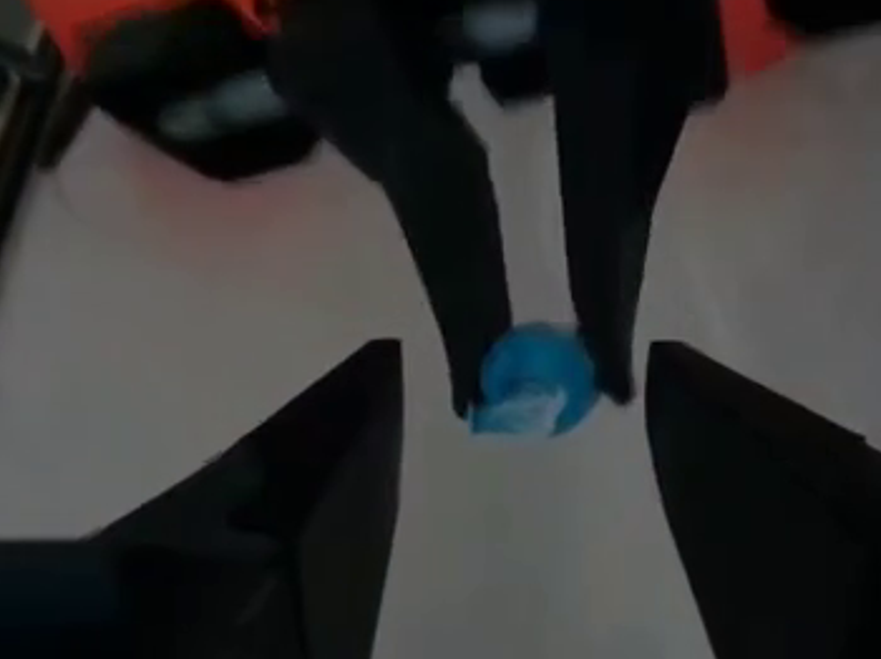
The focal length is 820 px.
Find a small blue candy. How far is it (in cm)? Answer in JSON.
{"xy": [539, 378], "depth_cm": 13.9}
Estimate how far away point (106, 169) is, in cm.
54.8
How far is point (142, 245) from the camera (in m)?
0.501
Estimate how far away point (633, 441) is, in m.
0.393
